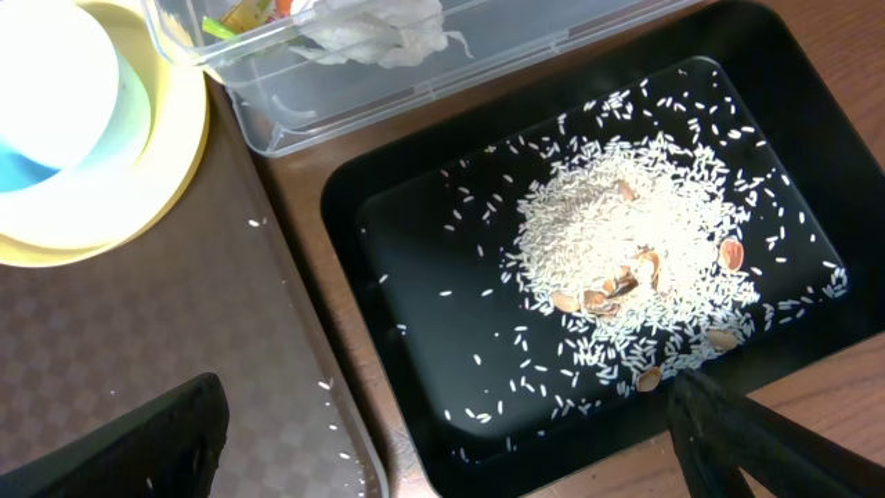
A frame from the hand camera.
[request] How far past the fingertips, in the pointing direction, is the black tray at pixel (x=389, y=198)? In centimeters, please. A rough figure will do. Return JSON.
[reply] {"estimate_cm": 19}
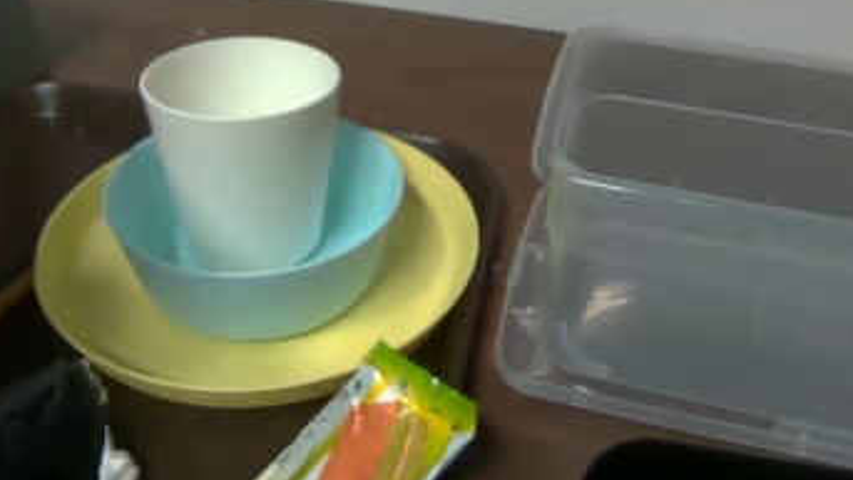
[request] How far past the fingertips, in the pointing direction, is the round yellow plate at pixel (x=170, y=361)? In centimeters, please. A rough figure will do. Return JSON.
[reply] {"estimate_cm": 17}
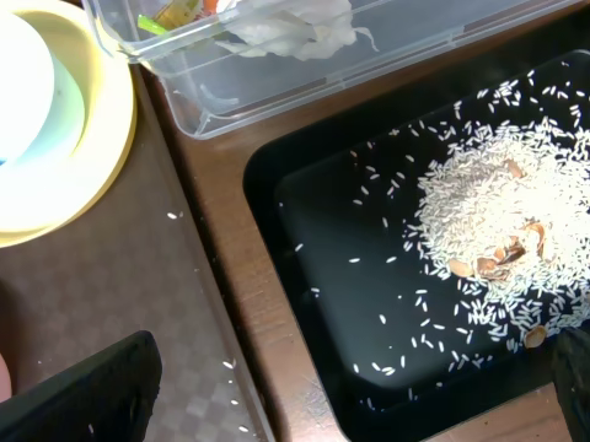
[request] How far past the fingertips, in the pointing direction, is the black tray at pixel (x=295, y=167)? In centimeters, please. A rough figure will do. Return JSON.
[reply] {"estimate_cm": 19}
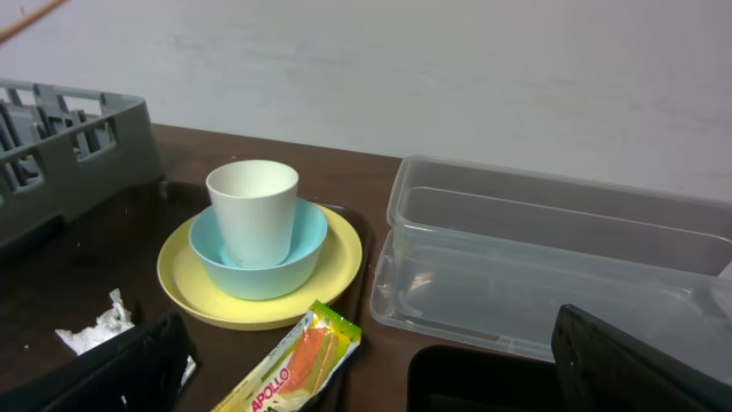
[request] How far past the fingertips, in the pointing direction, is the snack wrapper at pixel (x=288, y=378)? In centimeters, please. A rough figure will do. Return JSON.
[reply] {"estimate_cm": 10}
